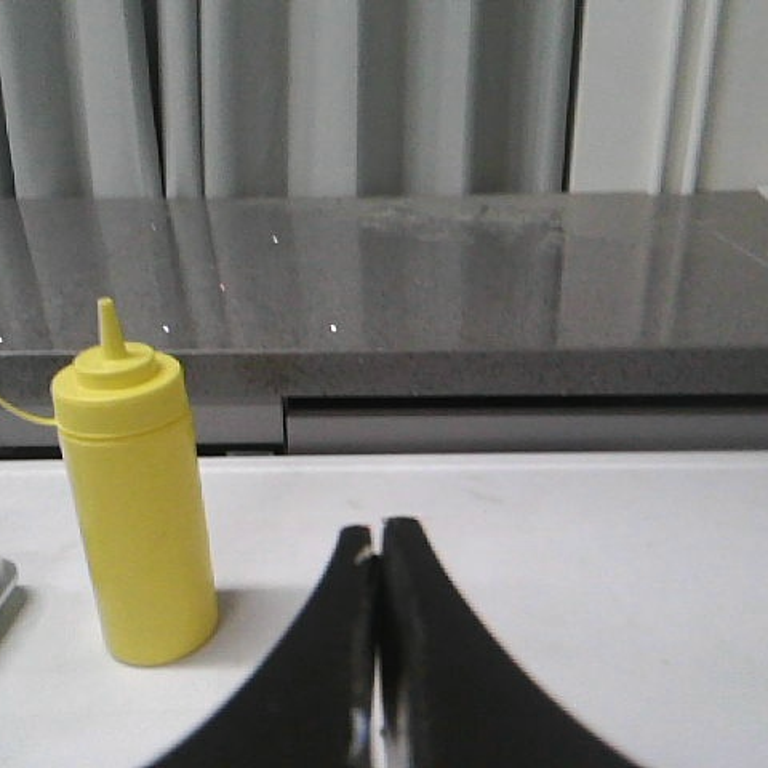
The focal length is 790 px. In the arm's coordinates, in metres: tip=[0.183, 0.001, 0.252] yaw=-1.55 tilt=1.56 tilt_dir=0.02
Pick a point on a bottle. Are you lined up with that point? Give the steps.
Bottle: at (133, 511)
Going straight down, the gripper lands: below the image
Offset right in the image ≈ -0.129 m
Offset up in the image ≈ 0.235 m
Image right, in the arm's axes = (cos(yaw), sin(yaw)) = (cos(-1.55), sin(-1.55)) = (0.021, -1.000)
Image up, in the arm's axes = (-sin(yaw), cos(yaw)) = (1.000, 0.021)
Move = offset right × image right + offset up × image up = -0.129 × (0.021, -1.000) + 0.235 × (1.000, 0.021) = (0.232, 0.134) m
Goal = tip + move = (0.183, 0.001) + (0.232, 0.134) = (0.415, 0.135) m
Distance to move = √(0.232² + 0.134²) = 0.268 m
Lined up (within 0.02 m)? 0.268 ≥ 0.02, so no
